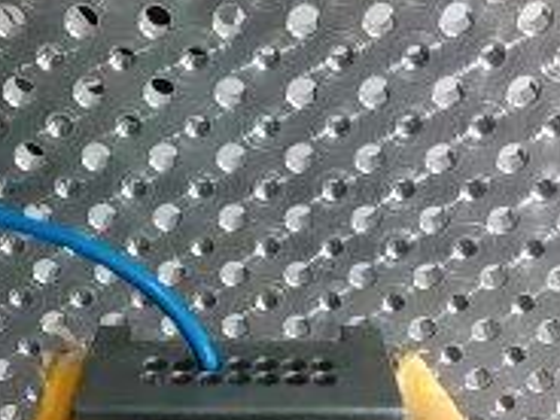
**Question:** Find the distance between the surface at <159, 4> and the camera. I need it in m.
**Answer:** 0.248

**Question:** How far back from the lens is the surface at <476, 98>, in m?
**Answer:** 0.260

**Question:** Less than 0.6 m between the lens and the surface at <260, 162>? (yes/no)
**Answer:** yes

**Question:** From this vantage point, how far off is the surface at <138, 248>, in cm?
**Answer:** 28.6

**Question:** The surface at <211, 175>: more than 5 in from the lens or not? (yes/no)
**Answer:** yes

